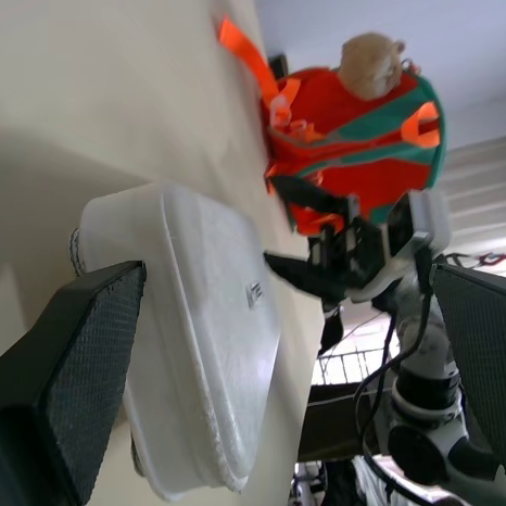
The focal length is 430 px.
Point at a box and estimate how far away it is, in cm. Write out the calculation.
Position in the image: (204, 343)
Opposite edges: (144, 186), (245, 486)
Apparent size = sqrt((245 - 144)^2 + (486 - 186)^2) = 317 px
Physical size: about 8.4 cm
Distance = focal length * physical size / apparent size = 430 * 8.4 / 317 = 11.4 cm
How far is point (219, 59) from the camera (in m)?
0.404
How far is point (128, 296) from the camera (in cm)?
8.9
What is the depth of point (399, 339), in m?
0.374
